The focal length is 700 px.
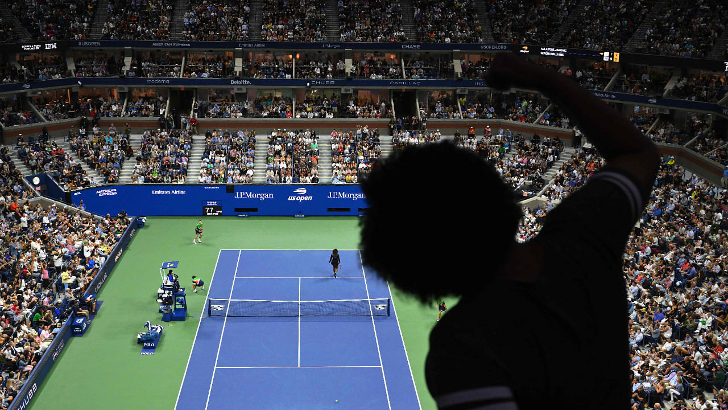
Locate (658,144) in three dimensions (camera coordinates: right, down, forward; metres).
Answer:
(16.98, -3.49, 40.50)

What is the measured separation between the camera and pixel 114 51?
48.2 metres

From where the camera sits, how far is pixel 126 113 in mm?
46406

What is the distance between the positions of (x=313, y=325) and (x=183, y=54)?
28.8 metres

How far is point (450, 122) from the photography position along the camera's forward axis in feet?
156

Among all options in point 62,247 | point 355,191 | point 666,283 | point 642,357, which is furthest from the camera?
point 355,191

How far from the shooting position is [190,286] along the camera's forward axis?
2967cm

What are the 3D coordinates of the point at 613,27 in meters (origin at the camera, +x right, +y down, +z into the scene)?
(16.11, -11.48, 45.44)

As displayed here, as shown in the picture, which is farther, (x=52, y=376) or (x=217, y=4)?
(x=217, y=4)

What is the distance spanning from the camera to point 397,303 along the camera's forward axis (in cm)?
2858

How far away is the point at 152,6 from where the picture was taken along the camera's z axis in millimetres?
49375

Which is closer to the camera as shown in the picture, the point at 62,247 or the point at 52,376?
the point at 52,376

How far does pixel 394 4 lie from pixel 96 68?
21.2 metres

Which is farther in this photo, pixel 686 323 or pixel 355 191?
pixel 355 191

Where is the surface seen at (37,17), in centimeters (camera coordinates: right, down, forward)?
(-2140, -1227, 4606)

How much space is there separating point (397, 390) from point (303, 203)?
19.8 metres

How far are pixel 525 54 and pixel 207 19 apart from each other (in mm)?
21828

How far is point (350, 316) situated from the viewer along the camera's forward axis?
27.3 m

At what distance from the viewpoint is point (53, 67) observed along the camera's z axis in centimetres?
4566

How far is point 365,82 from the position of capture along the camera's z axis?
4747 centimetres

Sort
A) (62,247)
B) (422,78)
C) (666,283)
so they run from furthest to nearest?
(422,78) → (62,247) → (666,283)

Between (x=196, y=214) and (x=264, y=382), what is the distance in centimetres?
1928

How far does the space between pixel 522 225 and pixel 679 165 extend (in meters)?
39.9
